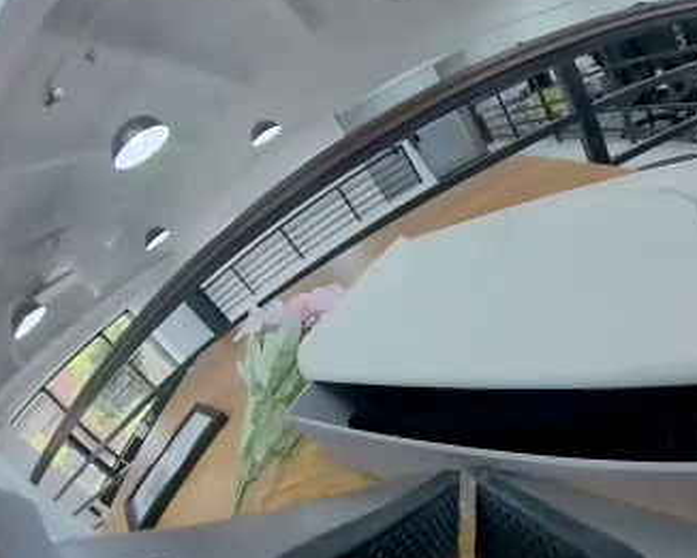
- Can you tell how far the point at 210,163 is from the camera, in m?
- Roughly 6.003 m.
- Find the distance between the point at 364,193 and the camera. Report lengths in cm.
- 651.7 cm or so.
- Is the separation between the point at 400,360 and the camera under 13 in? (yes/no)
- Yes
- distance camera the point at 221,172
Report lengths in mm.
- The depth is 6163 mm.
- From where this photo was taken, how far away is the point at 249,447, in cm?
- 24.7 cm or so.
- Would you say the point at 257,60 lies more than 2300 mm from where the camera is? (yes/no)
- Yes
